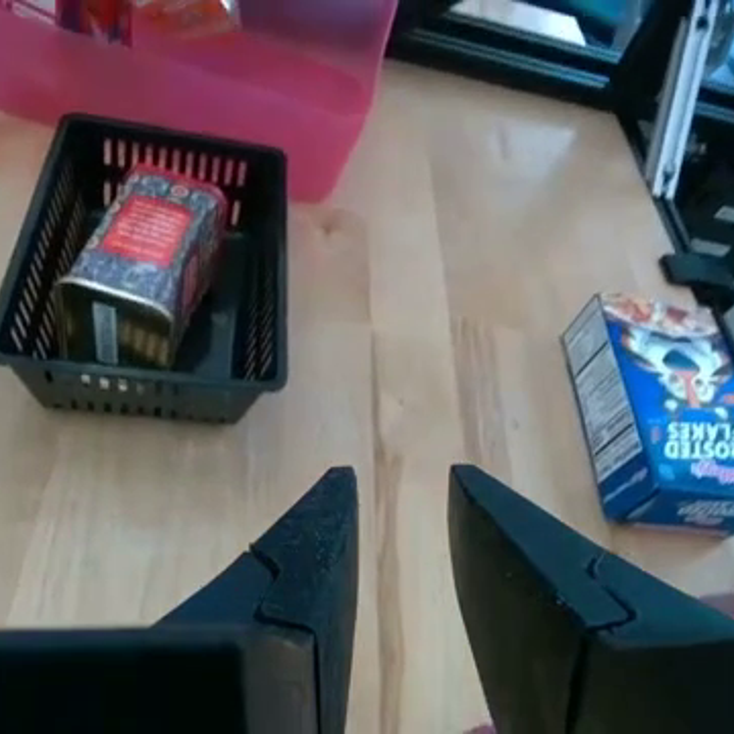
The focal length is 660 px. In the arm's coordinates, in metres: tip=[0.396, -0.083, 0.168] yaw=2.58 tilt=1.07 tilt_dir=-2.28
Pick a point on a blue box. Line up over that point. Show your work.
Blue box: pixel (688, 469)
Going straight down, the gripper lands at: (246, 721)
Error right in the picture ≈ 0.185 m
Error up in the picture ≈ 0.104 m
Picture right, in the arm's axes = (cos(yaw), sin(yaw)) = (cos(2.58), sin(2.58)) = (-0.846, 0.533)
Picture up, in the arm's axes = (-sin(yaw), cos(yaw)) = (-0.533, -0.846)
Move = error right * picture right + error up * picture up = 0.185 * (-0.846, 0.533) + 0.104 * (-0.533, -0.846) = (-0.212, 0.011) m
Target = tip + move = (0.396, -0.083) + (-0.212, 0.011) = (0.184, -0.072) m
Length of the move = sqrt((-0.212)^2 + 0.011^2) = 0.212 m
Lined up already (within 0.02 m)? 0.212 >= 0.02, so no
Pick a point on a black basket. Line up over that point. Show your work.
Black basket: pixel (243, 323)
Going straight down, the gripper lands at: (246, 721)
Error right in the picture ≈ -0.021 m
Error up in the picture ≈ 0.174 m
Picture right, in the arm's axes = (cos(yaw), sin(yaw)) = (cos(2.58), sin(2.58)) = (-0.846, 0.533)
Picture up, in the arm's axes = (-sin(yaw), cos(yaw)) = (-0.533, -0.846)
Move = error right * picture right + error up * picture up = -0.021 * (-0.846, 0.533) + 0.174 * (-0.533, -0.846) = (-0.075, -0.158) m
Target = tip + move = (0.396, -0.083) + (-0.075, -0.158) = (0.321, -0.241) m
Length of the move = sqrt((-0.075)^2 + (-0.158)^2) = 0.175 m
Lined up already (within 0.02 m)? 0.175 >= 0.02, so no
